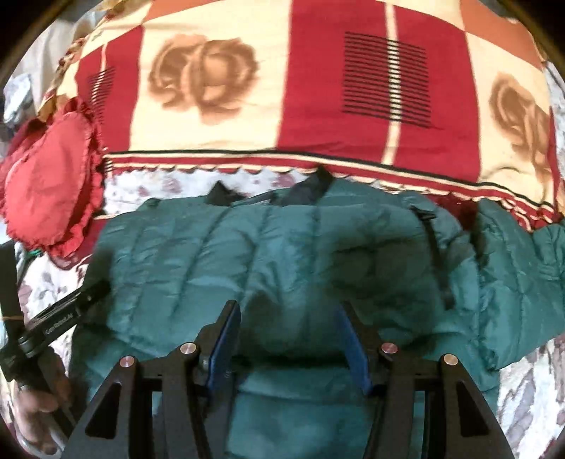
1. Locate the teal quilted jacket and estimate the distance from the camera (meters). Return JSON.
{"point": [283, 254], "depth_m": 0.168}
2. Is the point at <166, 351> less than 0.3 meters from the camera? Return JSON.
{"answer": true}
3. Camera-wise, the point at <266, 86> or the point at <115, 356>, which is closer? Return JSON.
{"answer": "point at <115, 356>"}
